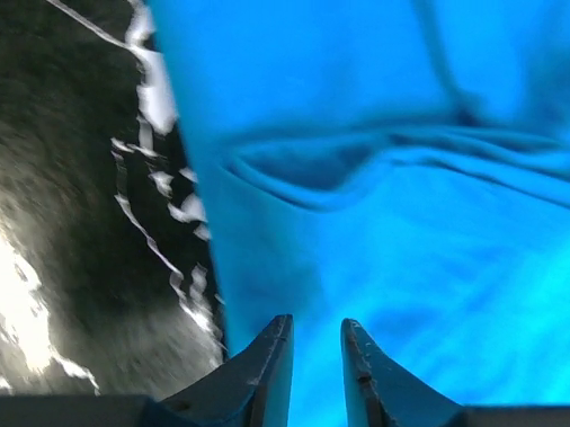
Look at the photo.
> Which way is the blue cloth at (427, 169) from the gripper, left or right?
right
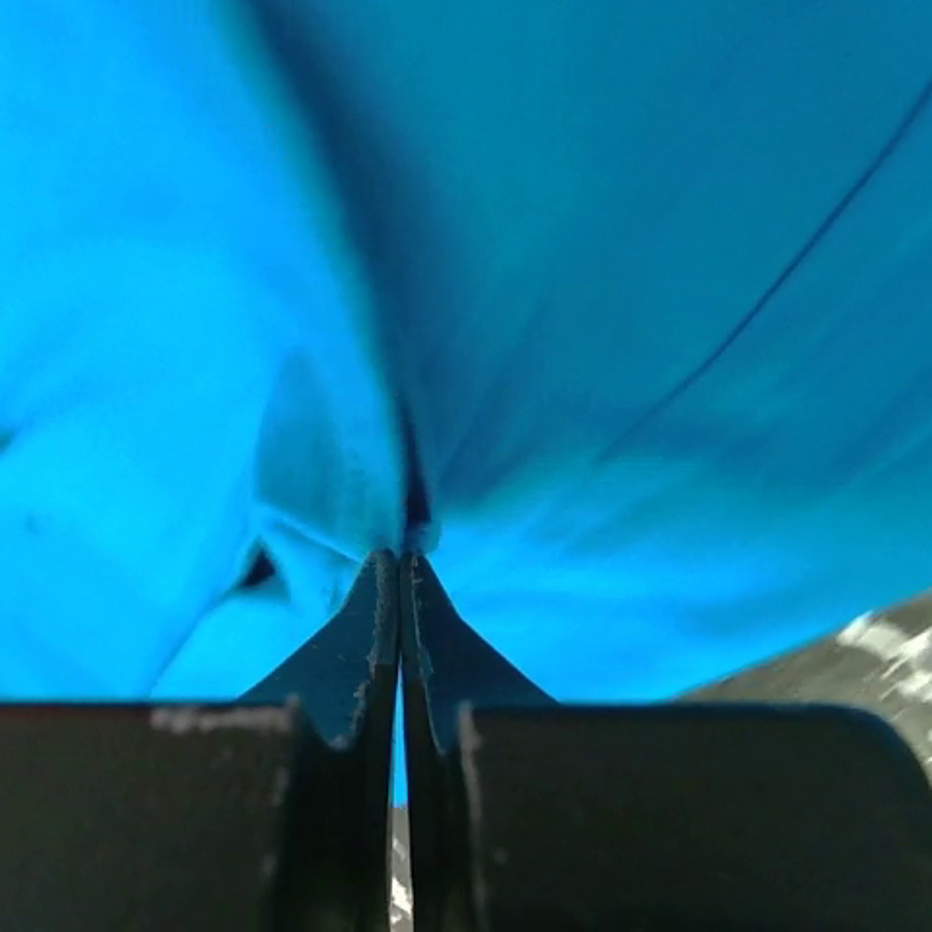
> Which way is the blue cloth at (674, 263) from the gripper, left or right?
right
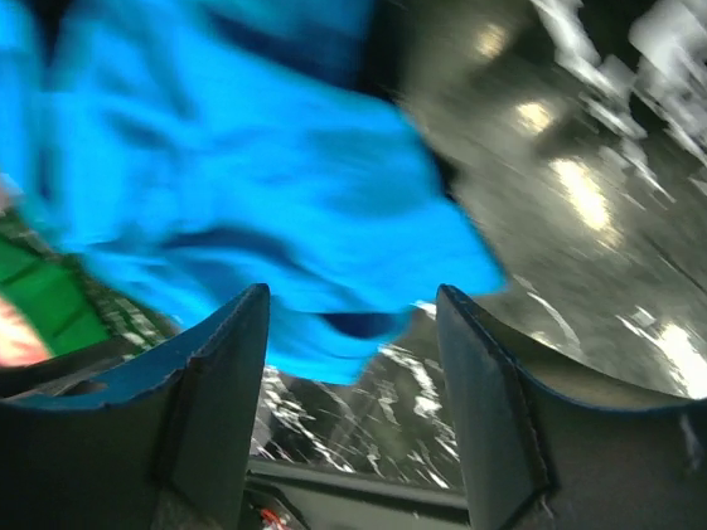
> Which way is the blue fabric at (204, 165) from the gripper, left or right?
left
